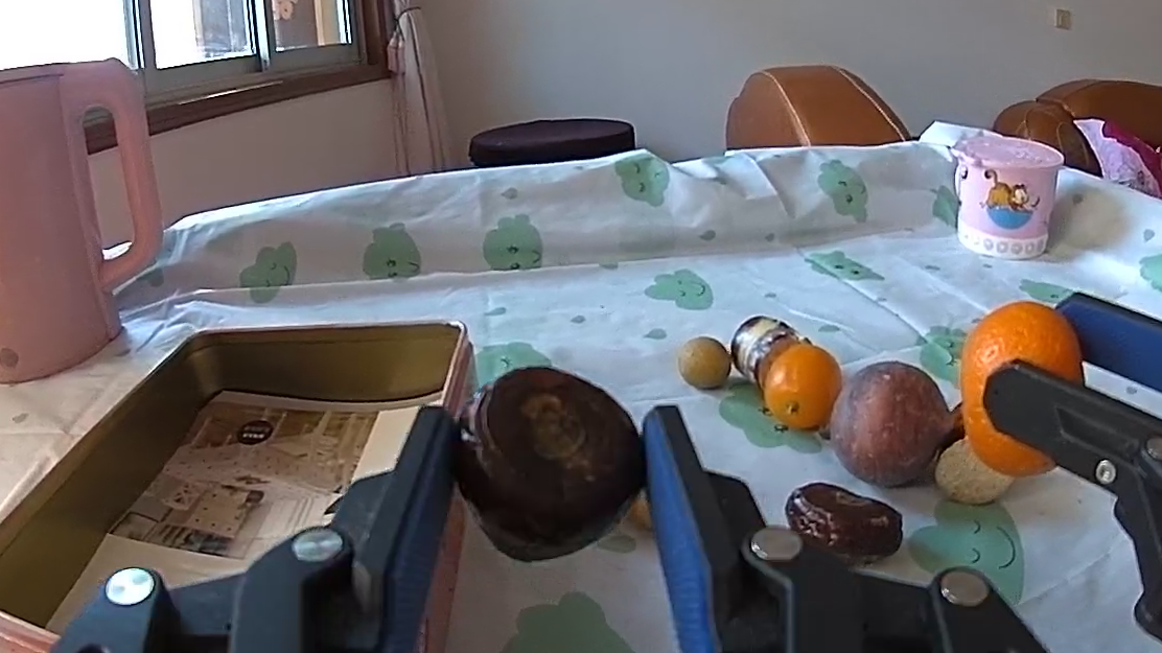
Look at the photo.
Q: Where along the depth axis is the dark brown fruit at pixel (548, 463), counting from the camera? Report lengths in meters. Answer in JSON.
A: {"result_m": 0.109}
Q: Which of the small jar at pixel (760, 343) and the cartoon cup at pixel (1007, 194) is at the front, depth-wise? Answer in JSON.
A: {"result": "small jar"}
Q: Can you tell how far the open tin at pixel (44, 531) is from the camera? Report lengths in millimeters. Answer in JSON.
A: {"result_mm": 164}
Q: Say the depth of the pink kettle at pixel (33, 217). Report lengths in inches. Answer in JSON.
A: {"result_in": 13.1}
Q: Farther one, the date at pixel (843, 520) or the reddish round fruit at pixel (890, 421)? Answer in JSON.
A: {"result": "reddish round fruit"}
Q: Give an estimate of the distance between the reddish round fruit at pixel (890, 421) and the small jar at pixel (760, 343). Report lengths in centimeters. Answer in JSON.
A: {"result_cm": 9.1}
